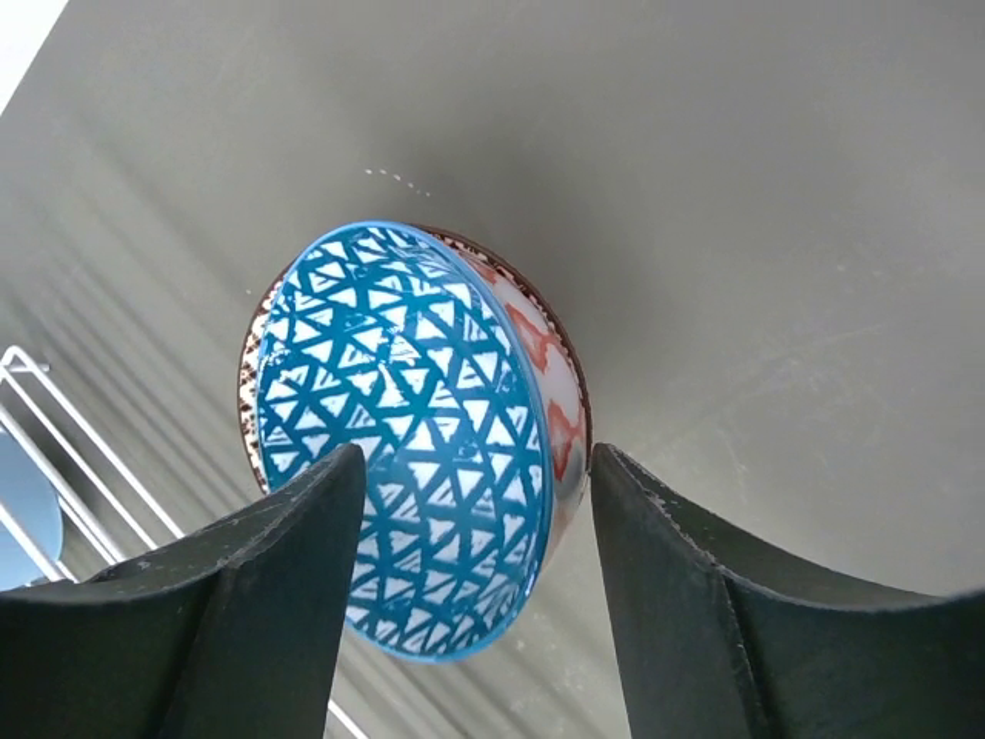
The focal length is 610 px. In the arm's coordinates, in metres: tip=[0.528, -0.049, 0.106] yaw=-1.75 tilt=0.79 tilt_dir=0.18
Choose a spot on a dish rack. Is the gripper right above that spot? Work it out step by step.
Dish rack: pixel (25, 376)
Going straight down, the gripper lands at: (494, 442)
Gap right in the picture: about -0.267 m
Gap up in the picture: about -0.006 m (as if seen from straight overhead; perspective puts the point's pixel above the landing spot)
Picture right, in the arm's axes = (cos(yaw), sin(yaw)) = (cos(-1.75), sin(-1.75)) = (-0.178, -0.984)
Picture up, in the arm's axes = (-sin(yaw), cos(yaw)) = (0.984, -0.178)
Move = gap right * picture right + gap up * picture up = -0.267 * (-0.178, -0.984) + (-0.006) * (0.984, -0.178) = (0.042, 0.264) m
New position = tip + move = (0.528, -0.049) + (0.042, 0.264) = (0.570, 0.215) m
Distance to move = sqrt(0.042^2 + 0.264^2) = 0.267 m
Lined up (within 0.02 m)? 0.267 >= 0.02, so no
